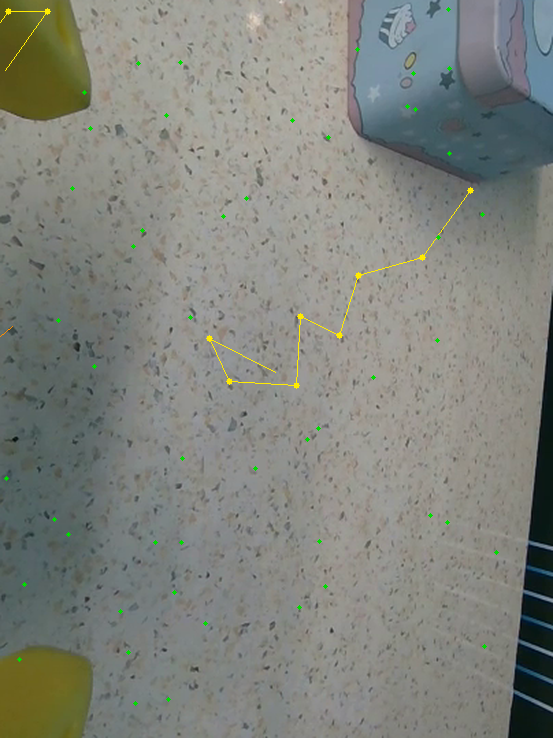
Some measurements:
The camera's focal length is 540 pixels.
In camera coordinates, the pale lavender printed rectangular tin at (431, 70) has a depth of 21.9 cm.
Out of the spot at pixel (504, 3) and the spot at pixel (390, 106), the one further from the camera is the spot at pixel (390, 106).
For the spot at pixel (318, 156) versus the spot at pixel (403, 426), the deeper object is the spot at pixel (403, 426).
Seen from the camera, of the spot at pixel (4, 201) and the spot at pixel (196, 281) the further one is the spot at pixel (196, 281).
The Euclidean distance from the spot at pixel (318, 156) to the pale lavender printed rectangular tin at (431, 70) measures 5.6 cm.
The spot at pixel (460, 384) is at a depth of 32.3 cm.
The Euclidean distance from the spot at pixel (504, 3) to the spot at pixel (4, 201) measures 18.9 cm.
